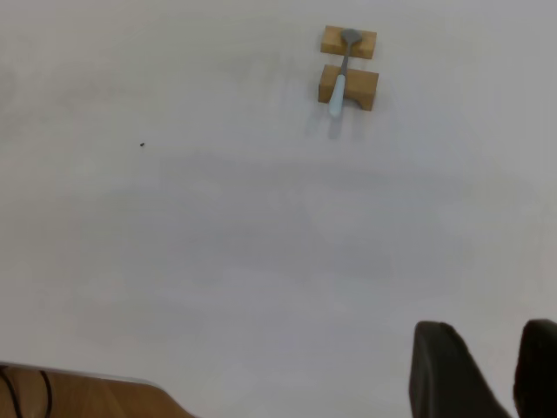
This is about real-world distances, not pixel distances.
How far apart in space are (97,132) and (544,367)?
52.9 centimetres

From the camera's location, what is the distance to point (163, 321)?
1.544 ft

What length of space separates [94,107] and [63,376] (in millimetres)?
288

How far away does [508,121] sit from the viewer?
560 millimetres

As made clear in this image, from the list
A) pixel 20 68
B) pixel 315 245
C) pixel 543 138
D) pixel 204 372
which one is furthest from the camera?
pixel 20 68

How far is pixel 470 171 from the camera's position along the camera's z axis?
53.3 centimetres

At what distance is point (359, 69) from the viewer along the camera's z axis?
601 mm

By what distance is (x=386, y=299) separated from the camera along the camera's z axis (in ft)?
1.555

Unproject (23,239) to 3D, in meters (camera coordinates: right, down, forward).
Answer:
(-0.241, 0.024, 0.513)

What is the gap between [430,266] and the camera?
488 millimetres

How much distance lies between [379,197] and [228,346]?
0.670ft

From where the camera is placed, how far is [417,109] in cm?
57.2

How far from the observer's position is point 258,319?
1.539ft

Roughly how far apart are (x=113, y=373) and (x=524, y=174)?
16.88 inches

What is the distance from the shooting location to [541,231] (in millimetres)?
501

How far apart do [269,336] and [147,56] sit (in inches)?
14.15

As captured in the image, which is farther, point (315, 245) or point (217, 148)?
point (217, 148)

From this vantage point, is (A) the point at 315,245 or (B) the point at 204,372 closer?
(B) the point at 204,372

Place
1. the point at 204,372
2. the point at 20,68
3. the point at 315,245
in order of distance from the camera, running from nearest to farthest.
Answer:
1. the point at 204,372
2. the point at 315,245
3. the point at 20,68

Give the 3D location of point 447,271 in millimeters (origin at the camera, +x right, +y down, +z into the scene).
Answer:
(158, 52, 485)

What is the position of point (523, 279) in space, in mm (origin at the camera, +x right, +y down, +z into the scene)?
(223, 59, 479)

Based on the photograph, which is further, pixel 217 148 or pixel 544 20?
pixel 544 20

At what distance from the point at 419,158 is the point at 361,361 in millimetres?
218
